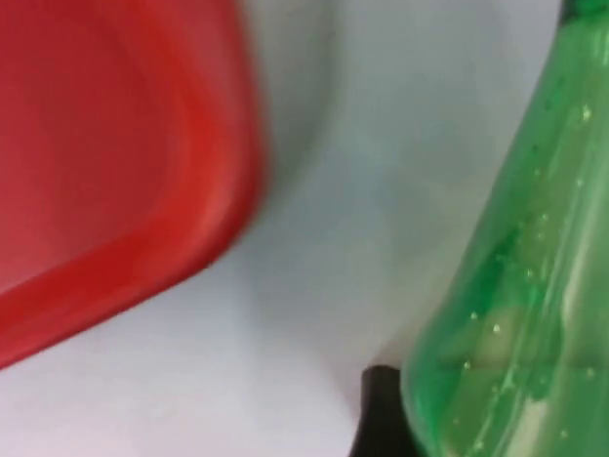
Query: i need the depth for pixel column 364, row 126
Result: 0.107 meters.
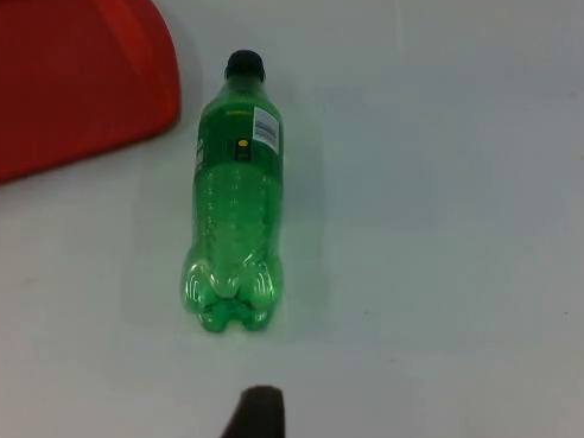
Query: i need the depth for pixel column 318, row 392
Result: 0.428 meters.
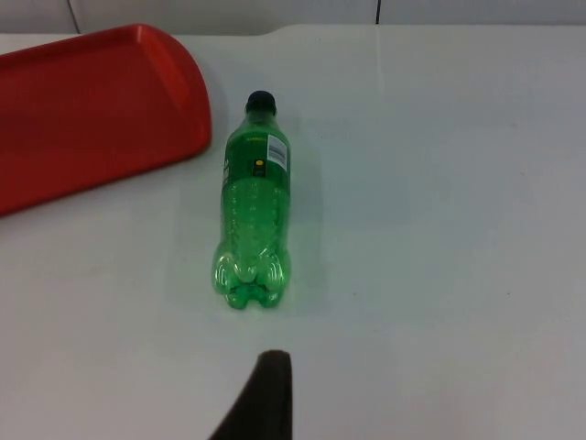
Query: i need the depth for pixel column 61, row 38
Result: 0.720 meters.
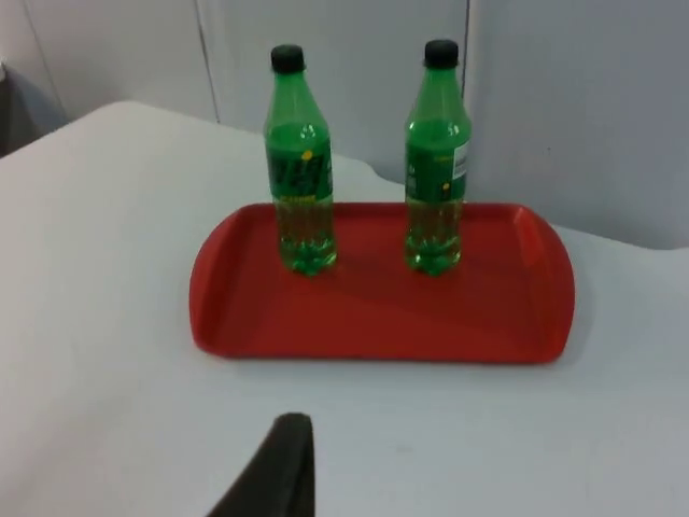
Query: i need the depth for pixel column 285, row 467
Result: 0.090 meters.
